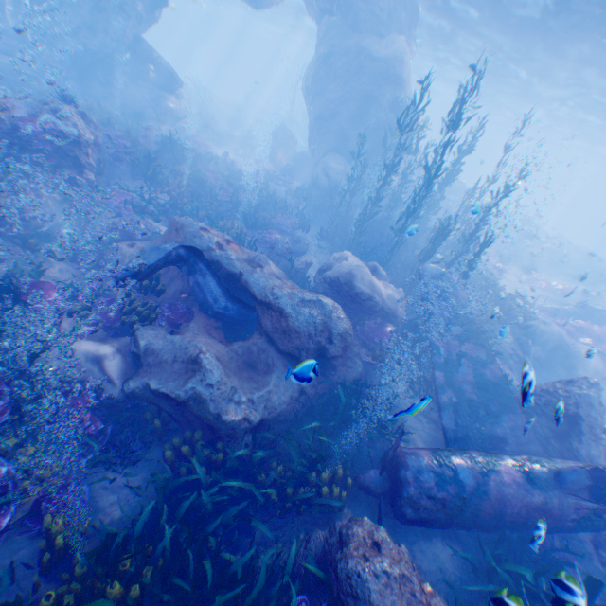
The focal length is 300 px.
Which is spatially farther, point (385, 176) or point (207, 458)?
point (385, 176)

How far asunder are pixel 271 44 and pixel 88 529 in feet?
286

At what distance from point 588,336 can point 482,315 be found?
10.3 meters

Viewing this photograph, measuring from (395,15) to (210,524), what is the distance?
26.8 m

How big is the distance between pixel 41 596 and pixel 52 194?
30.6ft

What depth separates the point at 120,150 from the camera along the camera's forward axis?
36.8ft

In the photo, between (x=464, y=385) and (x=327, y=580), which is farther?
(x=464, y=385)

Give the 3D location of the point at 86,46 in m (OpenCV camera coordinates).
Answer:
(-11.76, -13.92, 16.47)

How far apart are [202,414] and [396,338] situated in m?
7.23

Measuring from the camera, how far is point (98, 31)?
16.8 metres

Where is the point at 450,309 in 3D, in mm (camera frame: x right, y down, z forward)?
(4700, 196, 9672)

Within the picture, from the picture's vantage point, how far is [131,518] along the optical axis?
198 inches

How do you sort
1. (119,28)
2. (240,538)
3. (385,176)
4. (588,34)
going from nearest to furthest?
1. (240,538)
2. (385,176)
3. (588,34)
4. (119,28)

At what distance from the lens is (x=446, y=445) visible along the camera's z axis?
24.1 ft

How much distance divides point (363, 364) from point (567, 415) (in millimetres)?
5283

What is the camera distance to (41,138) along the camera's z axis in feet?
26.5

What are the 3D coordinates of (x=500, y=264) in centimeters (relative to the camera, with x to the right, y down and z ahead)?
(1658, -322, 2545)

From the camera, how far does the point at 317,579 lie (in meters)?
4.45

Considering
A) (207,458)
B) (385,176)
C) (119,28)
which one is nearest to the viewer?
(207,458)

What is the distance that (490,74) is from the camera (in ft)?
90.0

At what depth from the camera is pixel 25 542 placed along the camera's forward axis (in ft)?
14.2

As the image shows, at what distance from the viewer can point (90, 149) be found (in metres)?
9.59

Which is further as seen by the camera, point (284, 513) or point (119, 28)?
point (119, 28)
